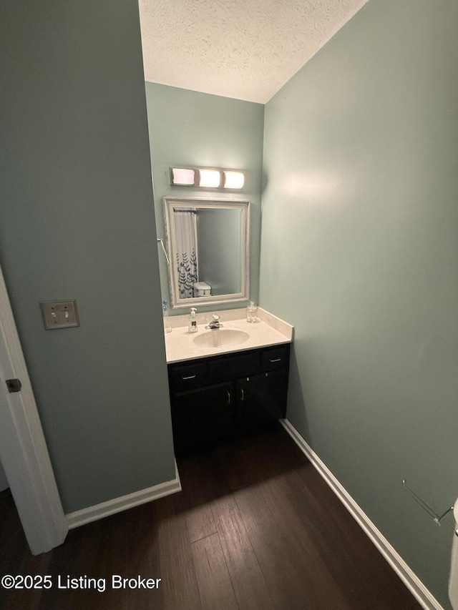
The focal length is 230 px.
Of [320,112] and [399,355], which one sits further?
[320,112]

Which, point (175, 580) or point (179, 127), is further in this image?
point (179, 127)

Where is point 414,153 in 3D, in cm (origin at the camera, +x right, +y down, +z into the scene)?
(71, -58, 88)

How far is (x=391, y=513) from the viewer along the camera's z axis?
3.65ft

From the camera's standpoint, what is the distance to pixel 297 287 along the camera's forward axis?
64.4 inches

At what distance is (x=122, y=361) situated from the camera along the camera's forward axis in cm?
114

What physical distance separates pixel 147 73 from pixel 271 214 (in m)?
1.20

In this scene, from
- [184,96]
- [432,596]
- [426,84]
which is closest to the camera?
[426,84]

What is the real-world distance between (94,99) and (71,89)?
0.08 metres

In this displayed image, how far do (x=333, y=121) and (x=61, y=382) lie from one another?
1.88 metres

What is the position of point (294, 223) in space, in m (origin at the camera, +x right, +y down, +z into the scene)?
(0.45, -0.56, 1.59)

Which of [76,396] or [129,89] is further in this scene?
[76,396]

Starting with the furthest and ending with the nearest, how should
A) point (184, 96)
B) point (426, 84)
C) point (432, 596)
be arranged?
point (184, 96), point (432, 596), point (426, 84)

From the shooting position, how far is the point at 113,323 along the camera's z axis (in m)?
1.08

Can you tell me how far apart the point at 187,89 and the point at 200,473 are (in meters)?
2.64

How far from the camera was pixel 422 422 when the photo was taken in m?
0.95

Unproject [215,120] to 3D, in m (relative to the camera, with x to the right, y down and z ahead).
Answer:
(-0.10, -1.37, 1.72)

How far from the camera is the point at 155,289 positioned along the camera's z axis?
1112mm

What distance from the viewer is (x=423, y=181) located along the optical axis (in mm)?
861

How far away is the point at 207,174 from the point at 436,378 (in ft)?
5.88

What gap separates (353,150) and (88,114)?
45.7 inches

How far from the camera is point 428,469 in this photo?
3.10ft

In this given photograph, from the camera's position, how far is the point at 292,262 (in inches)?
65.4
